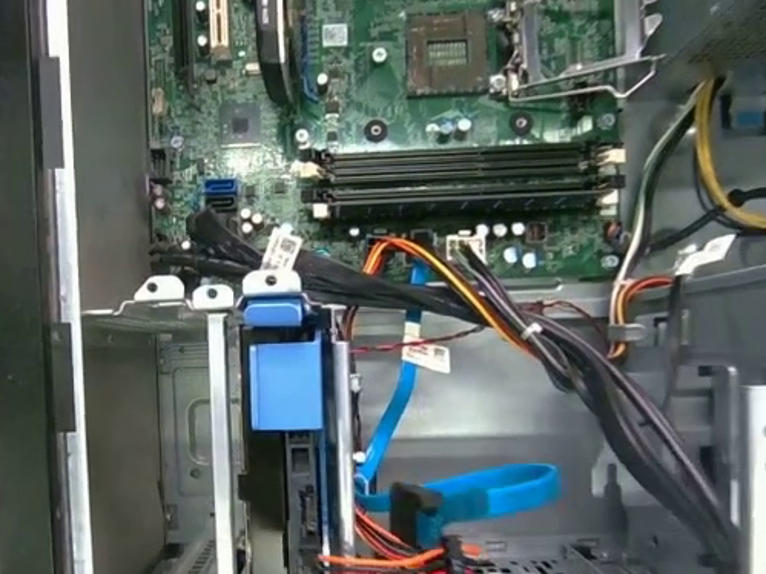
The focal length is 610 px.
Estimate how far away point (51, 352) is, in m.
0.175
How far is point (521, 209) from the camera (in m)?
0.306
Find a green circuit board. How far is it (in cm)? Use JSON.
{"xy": [217, 126], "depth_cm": 32.3}
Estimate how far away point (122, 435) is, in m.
0.272
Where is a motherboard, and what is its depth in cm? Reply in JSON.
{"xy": [346, 120], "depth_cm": 32.0}
